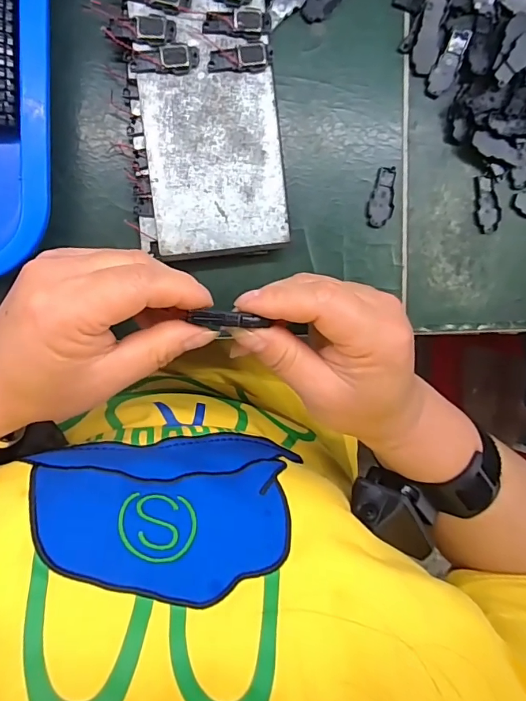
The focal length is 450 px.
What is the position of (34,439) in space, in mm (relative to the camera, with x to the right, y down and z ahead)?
(-139, 52, 262)

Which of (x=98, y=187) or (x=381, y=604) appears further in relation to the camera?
(x=98, y=187)

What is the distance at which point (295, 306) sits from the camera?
206mm

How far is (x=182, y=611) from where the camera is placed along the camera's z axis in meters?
0.206

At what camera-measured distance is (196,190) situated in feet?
0.854

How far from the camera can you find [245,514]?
0.237 metres

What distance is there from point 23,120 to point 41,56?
0.112 ft

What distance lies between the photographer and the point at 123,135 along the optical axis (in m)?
0.261

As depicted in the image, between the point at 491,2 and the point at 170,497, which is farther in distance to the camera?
the point at 491,2

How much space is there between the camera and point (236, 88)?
0.841ft

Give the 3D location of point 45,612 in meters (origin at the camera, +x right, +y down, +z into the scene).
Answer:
(-0.091, 0.106, 0.185)

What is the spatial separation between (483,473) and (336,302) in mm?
155

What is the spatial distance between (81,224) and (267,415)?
0.178 meters

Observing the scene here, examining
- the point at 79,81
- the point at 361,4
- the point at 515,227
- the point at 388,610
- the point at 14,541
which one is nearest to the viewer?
the point at 14,541

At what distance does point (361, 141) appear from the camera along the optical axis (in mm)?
293

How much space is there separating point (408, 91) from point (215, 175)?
0.471 ft

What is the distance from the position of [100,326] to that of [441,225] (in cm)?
24.0

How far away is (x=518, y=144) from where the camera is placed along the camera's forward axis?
312 millimetres

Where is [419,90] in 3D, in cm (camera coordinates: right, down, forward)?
(9.9, -17.2, 29.8)

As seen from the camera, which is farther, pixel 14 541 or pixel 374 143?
pixel 374 143

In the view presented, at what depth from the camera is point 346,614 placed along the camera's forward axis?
220 mm

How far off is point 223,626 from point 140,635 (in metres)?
0.036

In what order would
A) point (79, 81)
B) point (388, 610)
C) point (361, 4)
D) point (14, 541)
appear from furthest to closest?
point (361, 4) > point (79, 81) > point (388, 610) > point (14, 541)
